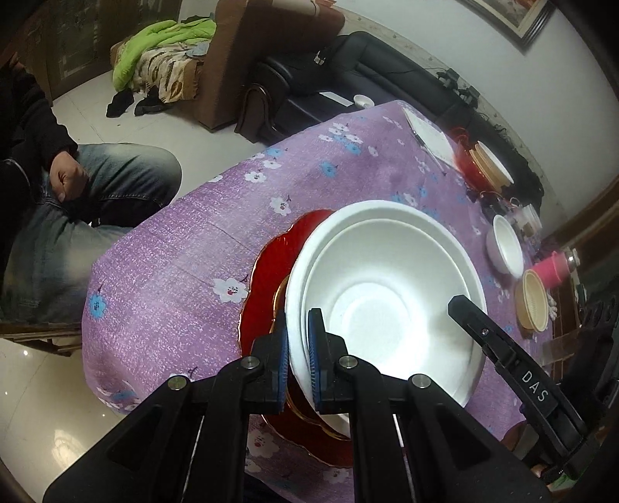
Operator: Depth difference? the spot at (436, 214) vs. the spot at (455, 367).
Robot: With the spot at (455, 367) set to zero depth, the spot at (436, 214) sits at 0.204 m.
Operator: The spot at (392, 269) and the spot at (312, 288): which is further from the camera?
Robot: Between the spot at (392, 269) and the spot at (312, 288), the one lying at greater depth is the spot at (392, 269).
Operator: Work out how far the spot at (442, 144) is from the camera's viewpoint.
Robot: The spot at (442, 144) lies at roughly 0.520 m from the camera.
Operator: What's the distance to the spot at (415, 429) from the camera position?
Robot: The distance from the camera to the spot at (415, 429) is 0.050 m.
